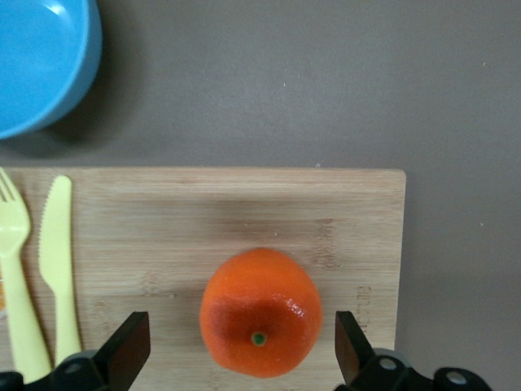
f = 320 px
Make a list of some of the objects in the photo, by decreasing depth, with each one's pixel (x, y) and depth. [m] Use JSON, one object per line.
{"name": "yellow plastic fork", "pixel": [31, 358], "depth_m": 0.219}
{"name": "wooden cutting board", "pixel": [151, 240], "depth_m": 0.216}
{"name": "yellow plastic knife", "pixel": [55, 265], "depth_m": 0.213}
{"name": "blue bowl", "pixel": [50, 50], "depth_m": 0.205}
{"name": "orange fruit", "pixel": [260, 314], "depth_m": 0.168}

